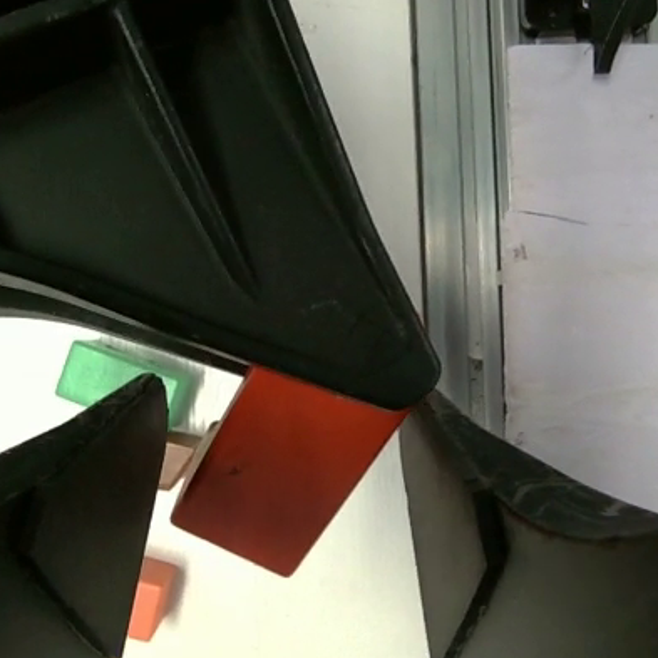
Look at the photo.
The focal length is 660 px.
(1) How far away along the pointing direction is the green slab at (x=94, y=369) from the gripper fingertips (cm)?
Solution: 10.5 centimetres
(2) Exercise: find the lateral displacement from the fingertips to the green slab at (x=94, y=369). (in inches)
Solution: 3.9 inches to the left
